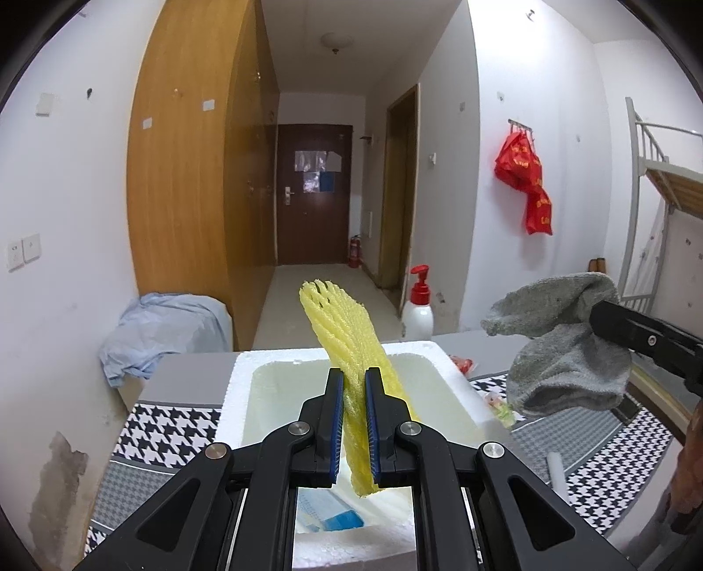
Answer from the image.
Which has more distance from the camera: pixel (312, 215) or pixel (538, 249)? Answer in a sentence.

Ranking pixel (538, 249) and pixel (312, 215) by depth, the farther comes out as pixel (312, 215).

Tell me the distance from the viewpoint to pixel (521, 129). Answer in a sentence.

Measured from the camera, pixel (521, 129) is 1.09 m away.

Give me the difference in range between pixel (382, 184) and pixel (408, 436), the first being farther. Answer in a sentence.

Compared with pixel (408, 436), pixel (382, 184) is farther from the lens by 2.59 m.

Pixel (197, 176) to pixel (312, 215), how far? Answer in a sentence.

Measured point to point, pixel (197, 176) and pixel (312, 215) are 2.66 m apart.

